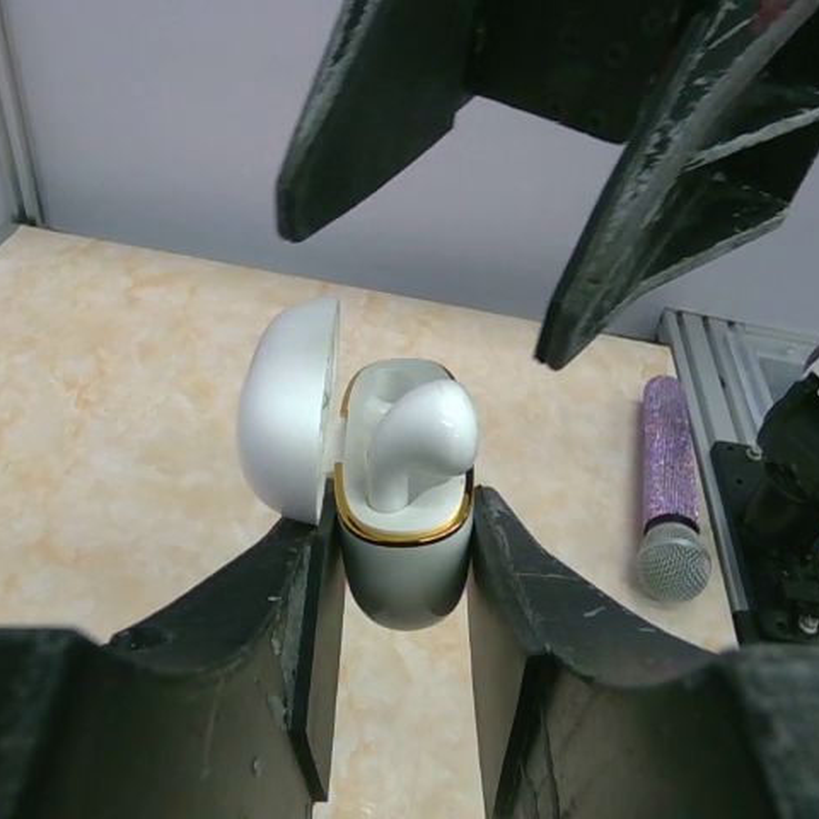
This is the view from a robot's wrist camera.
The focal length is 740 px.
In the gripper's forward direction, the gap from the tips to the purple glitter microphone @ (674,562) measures 17.1 centimeters.
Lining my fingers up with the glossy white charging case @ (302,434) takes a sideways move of 1.5 centimeters to the left.
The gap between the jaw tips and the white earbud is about 4.4 centimeters.
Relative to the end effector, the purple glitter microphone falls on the right.
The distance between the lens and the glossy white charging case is 10.8 centimeters.
